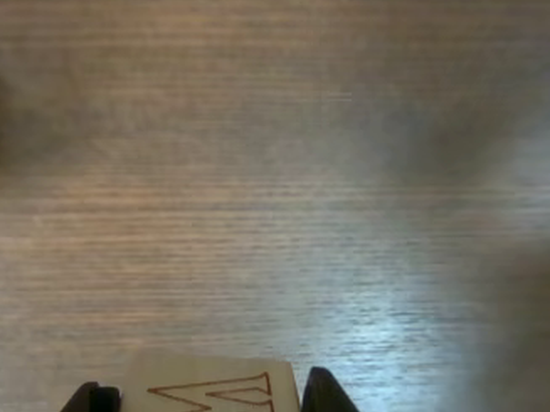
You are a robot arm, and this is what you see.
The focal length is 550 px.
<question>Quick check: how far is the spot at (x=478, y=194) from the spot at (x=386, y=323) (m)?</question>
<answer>I'd say 0.050 m.</answer>
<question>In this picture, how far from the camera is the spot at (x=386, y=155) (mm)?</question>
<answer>About 159 mm from the camera.</answer>
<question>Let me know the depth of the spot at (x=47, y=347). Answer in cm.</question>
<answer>Roughly 16.3 cm from the viewpoint.</answer>
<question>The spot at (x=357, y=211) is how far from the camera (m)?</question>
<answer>I'd estimate 0.165 m.</answer>
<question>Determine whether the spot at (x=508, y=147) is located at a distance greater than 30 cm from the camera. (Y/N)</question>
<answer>N</answer>
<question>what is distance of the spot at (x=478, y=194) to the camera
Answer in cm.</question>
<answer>Maybe 17.1 cm.</answer>
